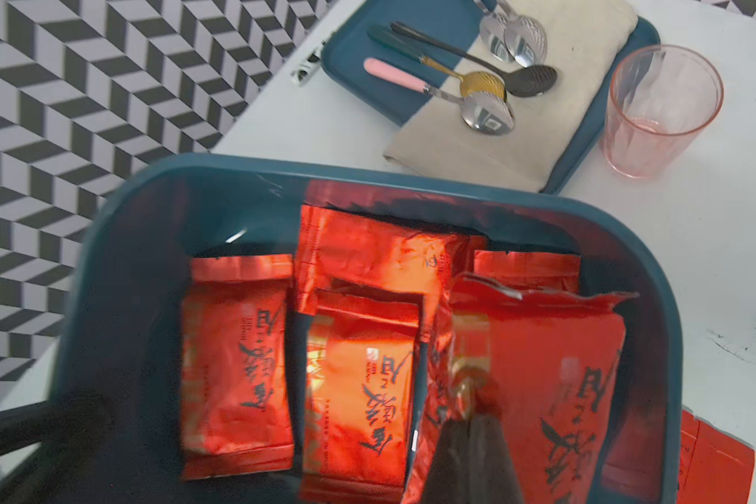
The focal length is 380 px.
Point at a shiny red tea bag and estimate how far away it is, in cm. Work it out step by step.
Position in the image: (233, 393)
Edges: (182, 367), (284, 367)
Size in the image = 284 - 182 = 102 px
Actual size ≈ 5.3 cm
Depth = focal length × actual size / size in the image = 380 × 5.3 / 102 = 19.7 cm
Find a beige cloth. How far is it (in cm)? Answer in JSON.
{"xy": [589, 22], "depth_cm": 36.9}
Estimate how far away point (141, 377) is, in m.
0.186
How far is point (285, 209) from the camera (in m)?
0.202
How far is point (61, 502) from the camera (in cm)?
15.1
